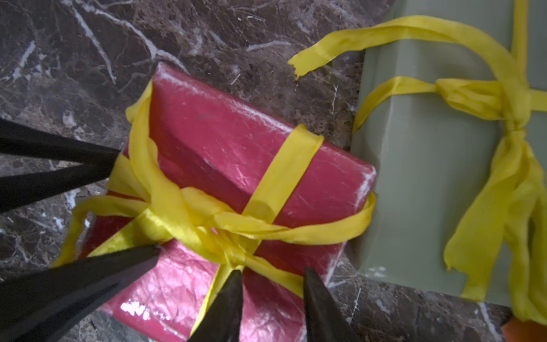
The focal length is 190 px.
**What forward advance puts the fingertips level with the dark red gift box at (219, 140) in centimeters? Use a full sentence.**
Moving straight along its axis, the tool tip reaches the level of the dark red gift box after 3.5 cm.

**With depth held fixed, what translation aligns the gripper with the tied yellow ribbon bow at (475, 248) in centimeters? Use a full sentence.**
You point straight at the tied yellow ribbon bow at (475, 248) after moving 10.7 cm right and 0.8 cm up.

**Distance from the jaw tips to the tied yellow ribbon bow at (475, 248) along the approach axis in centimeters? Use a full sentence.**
In the pointing direction, the distance still to close between the jaws and the tied yellow ribbon bow at (475, 248) is 1.1 cm.

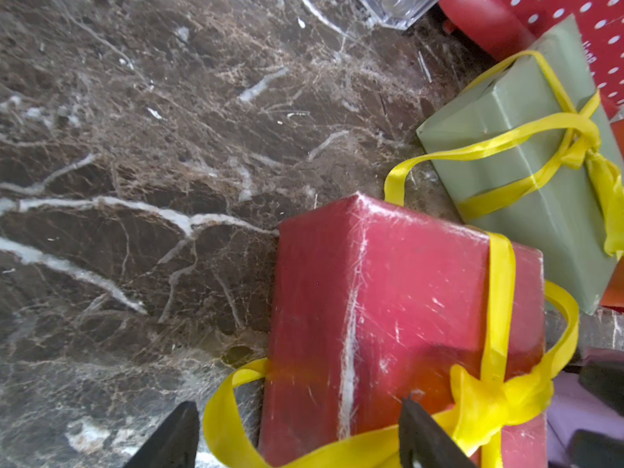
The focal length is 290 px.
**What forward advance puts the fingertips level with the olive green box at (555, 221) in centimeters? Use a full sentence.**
Moving straight along its axis, the tool tip reaches the level of the olive green box after 11.9 cm.

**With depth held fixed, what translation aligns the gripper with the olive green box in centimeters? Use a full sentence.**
You point straight at the olive green box after moving 17.4 cm right and 2.1 cm up.

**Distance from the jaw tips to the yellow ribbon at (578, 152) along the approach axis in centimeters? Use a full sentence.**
In the pointing direction, the distance still to close between the jaws and the yellow ribbon at (578, 152) is 13.3 cm.

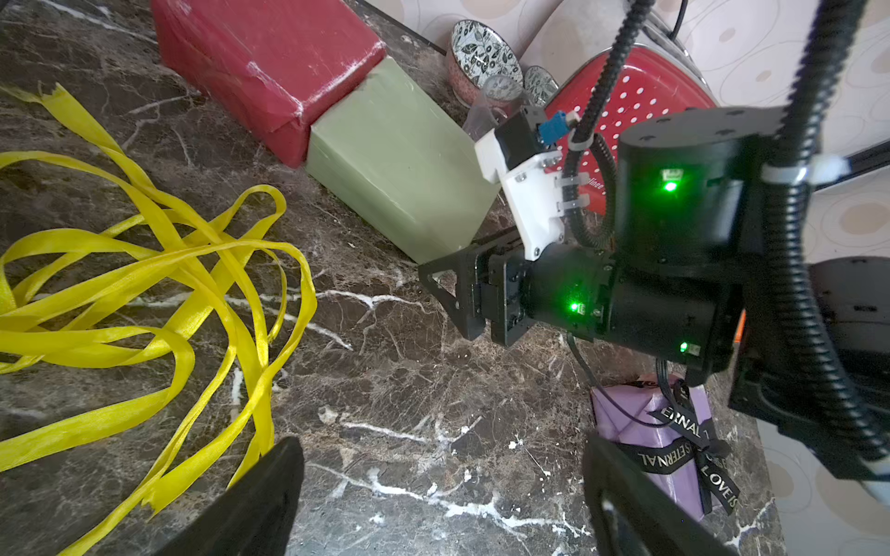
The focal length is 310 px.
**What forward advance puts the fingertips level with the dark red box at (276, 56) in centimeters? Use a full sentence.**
Moving straight along its axis, the tool tip reaches the level of the dark red box after 23.6 cm.

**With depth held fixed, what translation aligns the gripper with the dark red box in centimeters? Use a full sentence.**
You point straight at the dark red box after moving 13.2 cm left and 12.4 cm up.

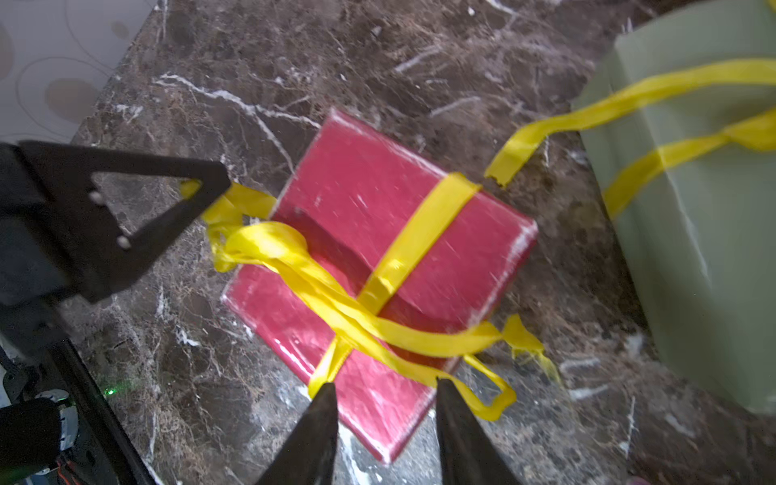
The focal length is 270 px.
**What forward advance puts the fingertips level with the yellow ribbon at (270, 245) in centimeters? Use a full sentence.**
Moving straight along its axis, the tool tip reaches the level of the yellow ribbon at (270, 245) after 6.1 cm.

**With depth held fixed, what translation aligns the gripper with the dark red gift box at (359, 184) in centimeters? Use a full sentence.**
You point straight at the dark red gift box at (359, 184) after moving 1.6 cm left and 4.6 cm up.

